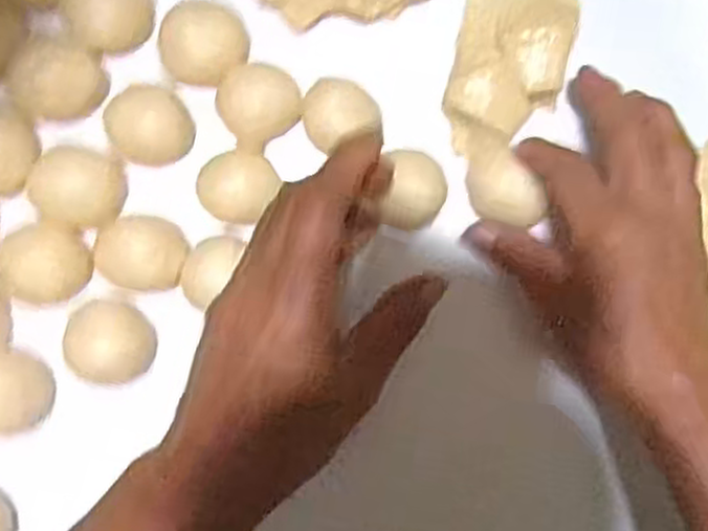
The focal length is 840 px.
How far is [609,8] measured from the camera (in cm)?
49.5

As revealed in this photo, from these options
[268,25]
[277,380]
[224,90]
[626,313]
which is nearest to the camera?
[277,380]

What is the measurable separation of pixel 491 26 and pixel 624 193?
0.427 ft

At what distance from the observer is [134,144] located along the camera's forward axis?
44.8cm

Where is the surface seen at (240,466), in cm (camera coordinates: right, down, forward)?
(-4.3, 7.8, 33.8)

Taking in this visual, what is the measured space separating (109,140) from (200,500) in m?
0.21

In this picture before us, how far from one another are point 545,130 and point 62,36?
26.3 cm

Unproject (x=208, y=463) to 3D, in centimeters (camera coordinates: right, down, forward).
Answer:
(-5.5, 7.6, 33.6)

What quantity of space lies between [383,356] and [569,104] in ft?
0.68

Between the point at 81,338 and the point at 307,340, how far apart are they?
167 mm

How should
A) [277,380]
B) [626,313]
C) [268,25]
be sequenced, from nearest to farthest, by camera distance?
1. [277,380]
2. [626,313]
3. [268,25]

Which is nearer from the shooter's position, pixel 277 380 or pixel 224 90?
pixel 277 380

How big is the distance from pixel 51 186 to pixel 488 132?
0.762ft

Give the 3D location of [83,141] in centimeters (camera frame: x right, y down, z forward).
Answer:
(-14.1, -6.5, 45.6)

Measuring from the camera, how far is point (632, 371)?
0.37 m

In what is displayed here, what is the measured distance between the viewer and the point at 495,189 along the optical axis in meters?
0.47

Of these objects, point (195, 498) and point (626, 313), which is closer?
point (195, 498)

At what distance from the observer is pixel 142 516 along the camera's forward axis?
336mm

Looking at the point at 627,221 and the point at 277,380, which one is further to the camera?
the point at 627,221

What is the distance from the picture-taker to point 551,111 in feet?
1.55

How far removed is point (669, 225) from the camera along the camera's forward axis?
0.39 m

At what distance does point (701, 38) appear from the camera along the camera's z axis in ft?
1.57

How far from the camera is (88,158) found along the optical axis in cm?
45.7
